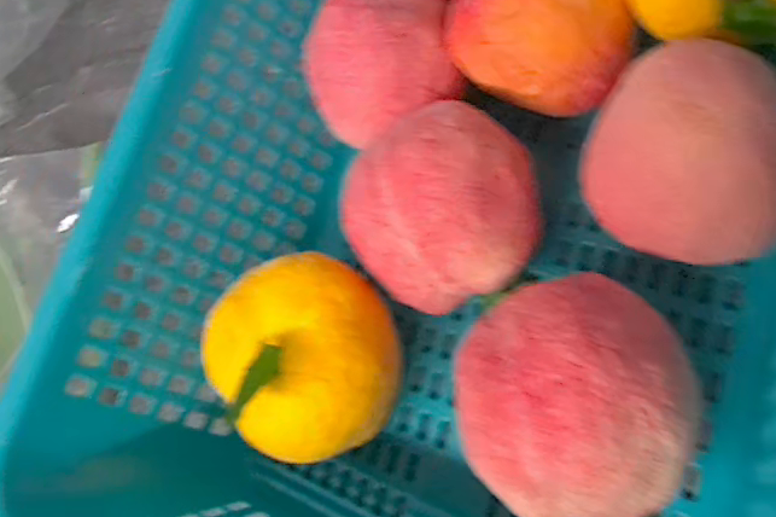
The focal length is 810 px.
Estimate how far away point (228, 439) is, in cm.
34.8
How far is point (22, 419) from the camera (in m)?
0.29
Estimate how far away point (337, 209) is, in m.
0.38
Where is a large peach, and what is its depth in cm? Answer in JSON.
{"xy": [577, 394], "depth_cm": 23.1}
